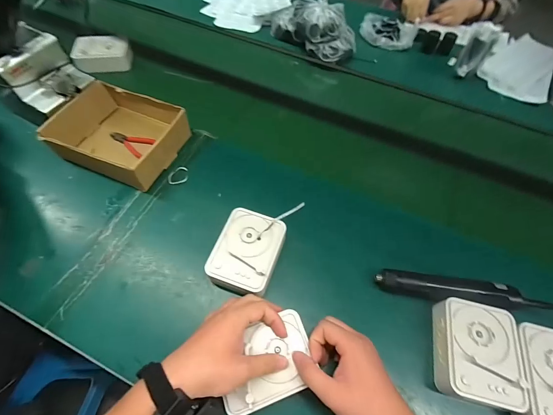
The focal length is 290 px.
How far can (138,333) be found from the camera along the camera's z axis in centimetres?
43.0

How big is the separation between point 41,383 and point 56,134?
585 millimetres

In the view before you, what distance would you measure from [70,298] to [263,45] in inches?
31.90

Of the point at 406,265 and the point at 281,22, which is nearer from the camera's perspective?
the point at 406,265

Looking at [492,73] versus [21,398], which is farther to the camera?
[492,73]

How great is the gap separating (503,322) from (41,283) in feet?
2.292

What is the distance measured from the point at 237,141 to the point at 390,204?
0.360m

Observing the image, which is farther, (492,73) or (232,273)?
(492,73)

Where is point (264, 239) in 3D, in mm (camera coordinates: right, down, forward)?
(-19, 51, 465)

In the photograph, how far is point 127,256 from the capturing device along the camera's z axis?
1.593 ft

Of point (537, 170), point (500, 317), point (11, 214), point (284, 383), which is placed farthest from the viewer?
point (537, 170)

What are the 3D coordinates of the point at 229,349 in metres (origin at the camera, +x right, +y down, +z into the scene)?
(-0.054, 0.164, 0.333)

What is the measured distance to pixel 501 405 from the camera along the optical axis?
0.362 m

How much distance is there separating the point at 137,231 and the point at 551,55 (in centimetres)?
123.2

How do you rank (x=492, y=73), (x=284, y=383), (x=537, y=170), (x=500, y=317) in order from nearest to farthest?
1. (x=284, y=383)
2. (x=500, y=317)
3. (x=537, y=170)
4. (x=492, y=73)

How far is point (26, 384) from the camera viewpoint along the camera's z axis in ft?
2.132

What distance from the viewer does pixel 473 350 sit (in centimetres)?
38.8

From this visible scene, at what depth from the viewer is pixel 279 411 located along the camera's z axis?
14.61 inches

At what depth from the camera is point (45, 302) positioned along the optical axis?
0.443 metres

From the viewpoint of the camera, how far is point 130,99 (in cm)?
60.6

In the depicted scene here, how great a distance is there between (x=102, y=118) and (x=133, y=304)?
40.8 cm

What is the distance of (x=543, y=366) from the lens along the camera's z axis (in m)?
0.380

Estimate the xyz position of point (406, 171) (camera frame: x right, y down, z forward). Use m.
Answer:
(0.272, -0.075, 0.603)
